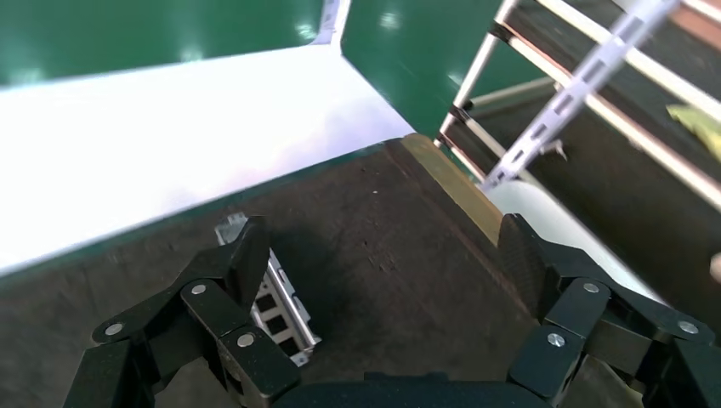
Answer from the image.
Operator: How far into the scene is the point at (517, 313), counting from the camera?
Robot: ~14.2in
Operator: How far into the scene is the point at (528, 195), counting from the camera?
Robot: ~20.4in
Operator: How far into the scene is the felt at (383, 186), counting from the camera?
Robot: ~16.5in
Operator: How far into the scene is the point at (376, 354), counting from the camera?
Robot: ~12.1in
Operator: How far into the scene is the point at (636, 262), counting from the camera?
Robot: ~39.9in
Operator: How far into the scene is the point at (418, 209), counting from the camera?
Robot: ~16.2in
